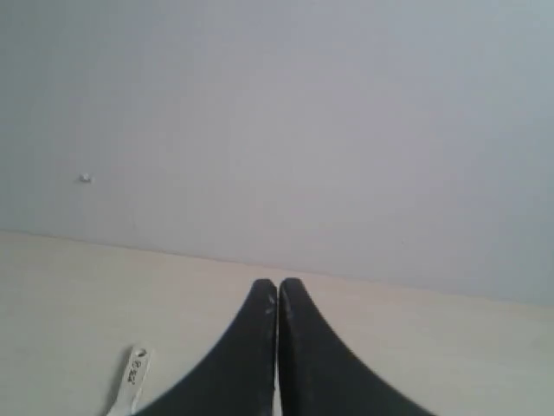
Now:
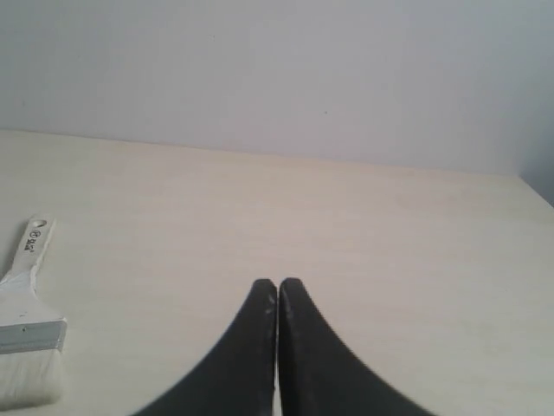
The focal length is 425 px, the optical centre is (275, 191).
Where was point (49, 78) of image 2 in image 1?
[157, 207]
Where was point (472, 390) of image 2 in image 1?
out of view
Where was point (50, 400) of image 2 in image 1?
out of view
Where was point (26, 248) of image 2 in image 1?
[129, 379]
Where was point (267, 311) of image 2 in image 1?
on the gripper
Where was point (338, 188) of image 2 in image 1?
[415, 323]
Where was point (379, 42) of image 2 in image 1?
[453, 182]
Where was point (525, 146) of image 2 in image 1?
out of view
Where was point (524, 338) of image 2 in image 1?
out of view
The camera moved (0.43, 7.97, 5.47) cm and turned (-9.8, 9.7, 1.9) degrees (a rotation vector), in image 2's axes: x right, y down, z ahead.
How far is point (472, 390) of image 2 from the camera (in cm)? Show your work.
Same point in image 1: out of view, so can't triangulate
Depth ≈ 34.5 cm
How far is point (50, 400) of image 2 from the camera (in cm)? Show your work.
Same point in image 1: out of view, so can't triangulate
Depth ≈ 29.5 cm
